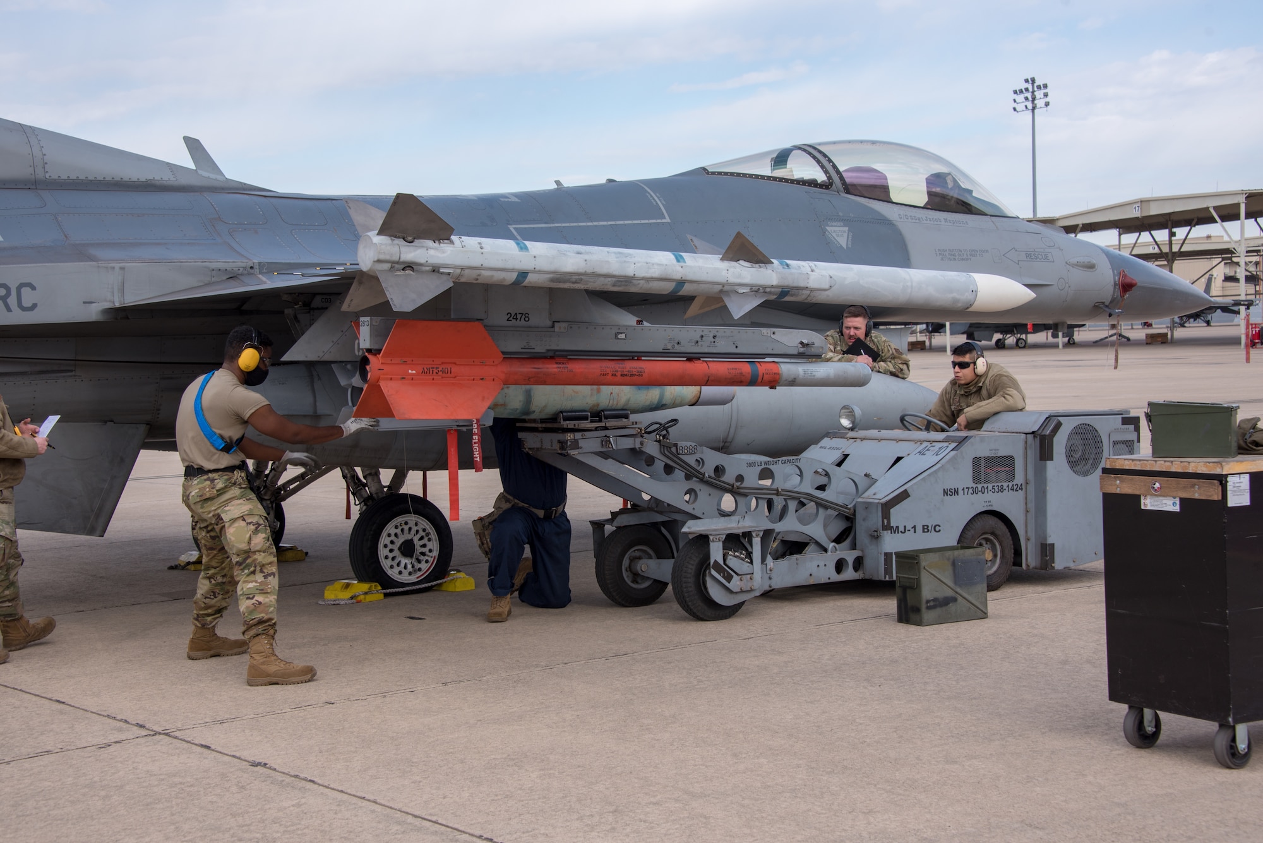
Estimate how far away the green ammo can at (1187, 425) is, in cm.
422.7
